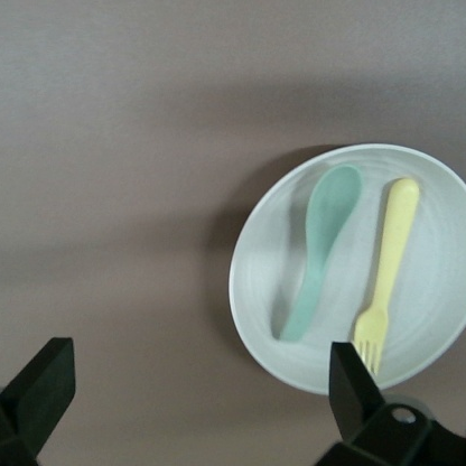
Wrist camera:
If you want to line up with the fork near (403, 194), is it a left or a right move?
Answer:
right
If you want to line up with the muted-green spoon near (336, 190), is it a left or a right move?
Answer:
right
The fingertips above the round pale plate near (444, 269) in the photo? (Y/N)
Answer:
N
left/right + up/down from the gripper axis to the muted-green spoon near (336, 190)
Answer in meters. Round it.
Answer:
0.09 meters to the right, 0.06 meters up
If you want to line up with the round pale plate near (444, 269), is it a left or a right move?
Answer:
right
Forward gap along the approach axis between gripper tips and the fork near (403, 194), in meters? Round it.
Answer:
approximately 0.16 meters
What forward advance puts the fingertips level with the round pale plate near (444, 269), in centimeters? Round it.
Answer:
approximately 18 centimeters
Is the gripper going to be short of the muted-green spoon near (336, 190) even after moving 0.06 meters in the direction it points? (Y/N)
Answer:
Y
